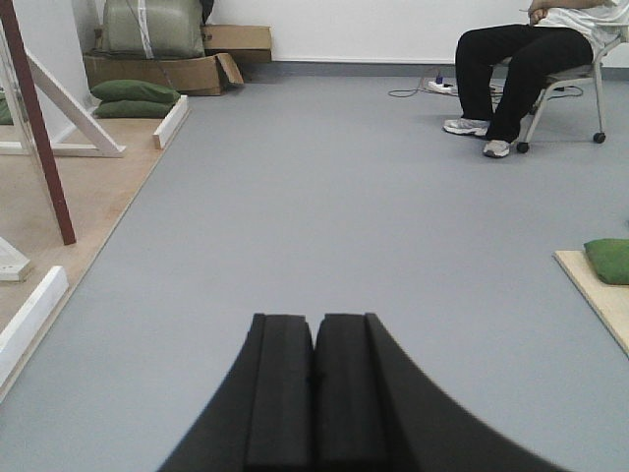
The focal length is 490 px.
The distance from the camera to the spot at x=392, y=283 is 5.3 ft.
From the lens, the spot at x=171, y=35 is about 10.2 ft away.
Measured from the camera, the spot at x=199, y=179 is 7.3 ft away.
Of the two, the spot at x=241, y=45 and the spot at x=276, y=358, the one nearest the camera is the spot at x=276, y=358.
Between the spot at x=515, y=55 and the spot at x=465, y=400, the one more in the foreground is the spot at x=465, y=400.
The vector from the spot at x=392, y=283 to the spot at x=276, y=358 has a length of 5.0 ft.
